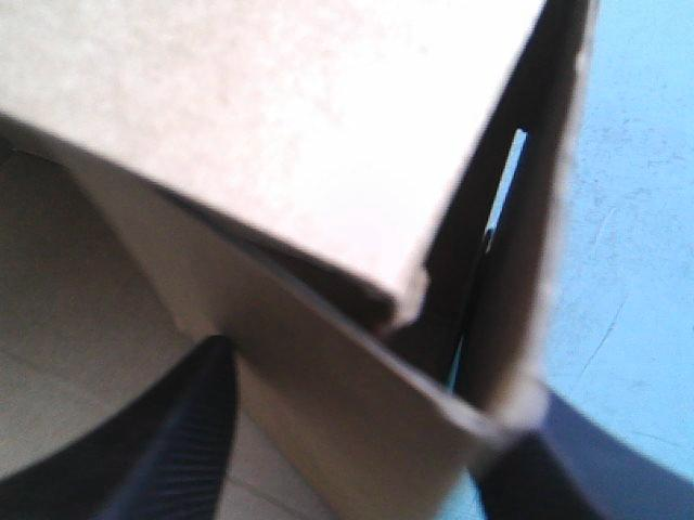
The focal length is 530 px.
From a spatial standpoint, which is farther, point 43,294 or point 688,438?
point 43,294

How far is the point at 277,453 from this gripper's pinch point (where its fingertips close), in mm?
122

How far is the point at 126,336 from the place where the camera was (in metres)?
0.26

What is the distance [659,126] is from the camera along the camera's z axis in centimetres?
30.0

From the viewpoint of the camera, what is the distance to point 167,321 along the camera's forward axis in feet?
0.85

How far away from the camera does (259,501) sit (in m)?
0.22

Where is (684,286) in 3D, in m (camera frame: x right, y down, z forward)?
(0.158, 0.024, 0.252)

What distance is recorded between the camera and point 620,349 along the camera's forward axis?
0.787ft

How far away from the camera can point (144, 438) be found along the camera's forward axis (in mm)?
78

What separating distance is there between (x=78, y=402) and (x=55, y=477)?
0.20m

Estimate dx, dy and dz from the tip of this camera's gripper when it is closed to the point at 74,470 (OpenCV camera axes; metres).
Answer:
(-0.036, -0.002, -0.053)

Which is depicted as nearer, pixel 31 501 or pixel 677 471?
pixel 31 501

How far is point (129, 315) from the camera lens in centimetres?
26.3

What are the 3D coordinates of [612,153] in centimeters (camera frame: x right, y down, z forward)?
(14.5, -4.5, 29.3)

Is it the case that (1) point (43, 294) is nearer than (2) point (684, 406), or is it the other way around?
(2) point (684, 406)

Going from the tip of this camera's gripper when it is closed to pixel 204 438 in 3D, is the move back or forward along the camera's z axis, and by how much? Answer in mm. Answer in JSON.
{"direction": "back", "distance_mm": 24}

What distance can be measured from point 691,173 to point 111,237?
1.005ft

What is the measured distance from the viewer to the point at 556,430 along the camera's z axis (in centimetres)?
8.2

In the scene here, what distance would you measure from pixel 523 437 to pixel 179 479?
0.06 metres

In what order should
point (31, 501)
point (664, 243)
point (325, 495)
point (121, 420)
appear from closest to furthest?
point (31, 501)
point (121, 420)
point (325, 495)
point (664, 243)

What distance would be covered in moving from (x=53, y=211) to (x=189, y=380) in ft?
0.80

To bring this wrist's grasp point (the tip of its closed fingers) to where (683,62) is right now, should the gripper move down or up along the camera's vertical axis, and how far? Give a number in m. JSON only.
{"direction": "up", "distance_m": 0.136}

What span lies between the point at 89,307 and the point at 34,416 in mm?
54

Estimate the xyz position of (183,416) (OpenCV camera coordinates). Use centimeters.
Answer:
(-2.6, 2.9, 8.7)

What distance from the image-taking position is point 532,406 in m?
0.09

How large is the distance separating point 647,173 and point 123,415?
285mm

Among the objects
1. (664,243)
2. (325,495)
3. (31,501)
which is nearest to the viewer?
(31,501)
